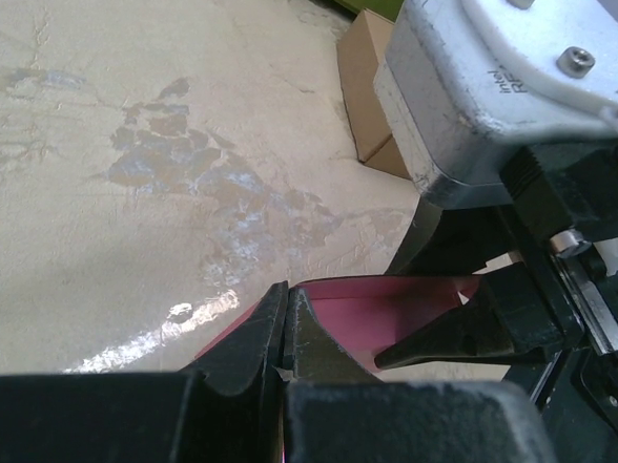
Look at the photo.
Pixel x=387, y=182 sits 39 cm from the camera.
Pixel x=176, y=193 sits 27 cm from the camera.
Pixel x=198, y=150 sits 29 cm from the camera.
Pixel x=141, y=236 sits 24 cm from the camera.
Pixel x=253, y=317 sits 11 cm from the camera.
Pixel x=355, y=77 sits 41 cm from the camera.
